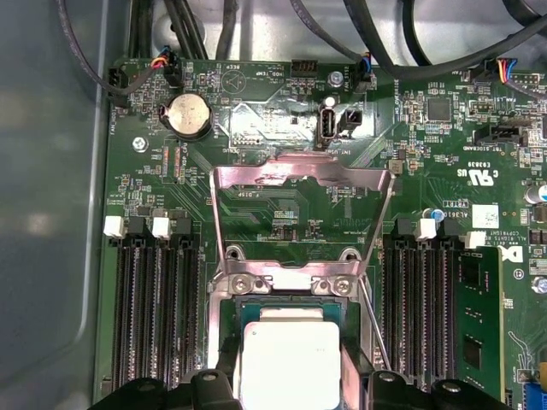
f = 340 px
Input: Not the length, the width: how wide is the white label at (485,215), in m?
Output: 0.013m
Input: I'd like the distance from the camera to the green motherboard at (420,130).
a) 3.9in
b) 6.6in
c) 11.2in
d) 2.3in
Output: b
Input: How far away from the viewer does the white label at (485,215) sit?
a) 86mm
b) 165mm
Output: b
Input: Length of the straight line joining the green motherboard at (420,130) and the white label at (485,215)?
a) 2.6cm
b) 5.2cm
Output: b
